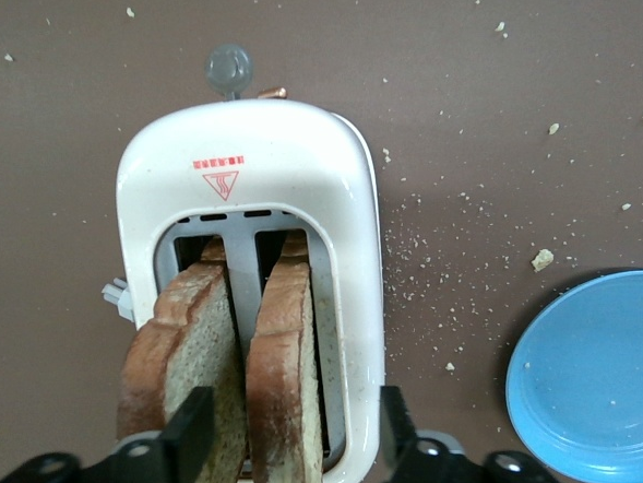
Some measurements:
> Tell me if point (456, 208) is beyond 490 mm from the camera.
no
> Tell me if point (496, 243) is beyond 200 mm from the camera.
yes
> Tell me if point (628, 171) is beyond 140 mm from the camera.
yes
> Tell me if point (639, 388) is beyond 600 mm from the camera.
no
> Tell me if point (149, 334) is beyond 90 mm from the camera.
yes
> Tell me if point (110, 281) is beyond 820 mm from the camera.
no
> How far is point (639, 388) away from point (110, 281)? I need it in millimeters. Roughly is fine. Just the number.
481
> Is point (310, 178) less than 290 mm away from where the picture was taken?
yes
